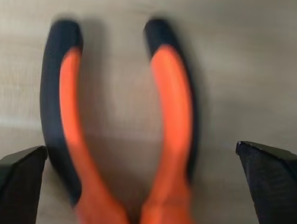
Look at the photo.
| less depth (point (x=285, y=81) vs the pliers at (x=169, y=206)) | The pliers at (x=169, y=206) |
| estimated depth of point (x=49, y=116) | 0.10 metres |
| point (x=192, y=56) depth (from camera) | 0.14 metres |
| front-most of point (x=92, y=213), point (x=92, y=84) | Point (x=92, y=213) |
| distance camera to point (x=152, y=162) | 0.12 metres |
| sensor-to-point (x=173, y=45) distance | 0.13 metres |
| point (x=152, y=162) ↔ the pliers at (x=169, y=206) distance | 0.02 metres |
